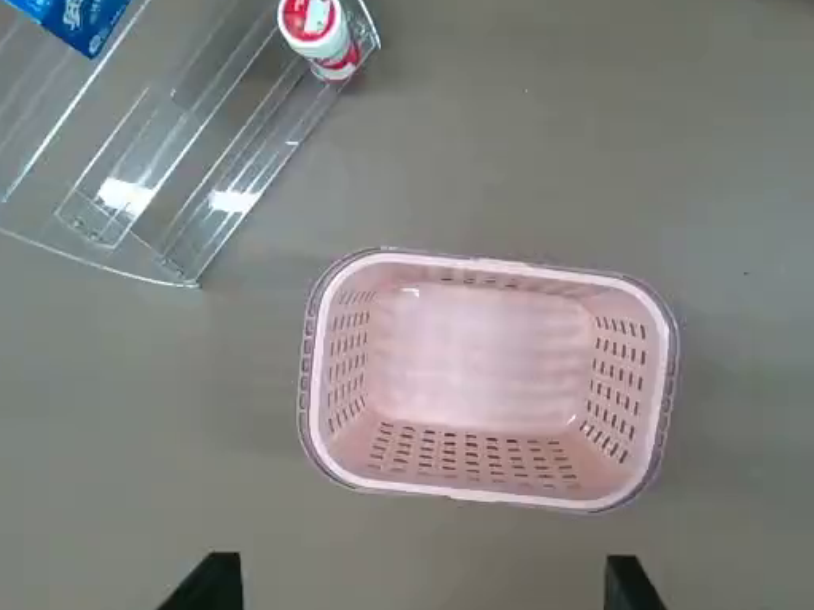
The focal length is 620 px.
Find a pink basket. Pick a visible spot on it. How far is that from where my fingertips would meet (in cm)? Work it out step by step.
Where the fingertips would meet: at (427, 564), depth ≈ 15.6 cm
Pink basket: at (473, 379), depth ≈ 66.7 cm
Forward = object depth − fingertip depth = 66.7 − 15.6 = 51.1 cm
Right of the fingertips ≈ 2.3 cm
Down from the fingertips ≈ -3.4 cm
Distance = √(forward² + right² + down²) = √(51.1² + 2.3² + (-3.4)²) = 51.3 cm
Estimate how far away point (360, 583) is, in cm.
70.0
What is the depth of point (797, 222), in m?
0.659
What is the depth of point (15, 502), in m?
0.678
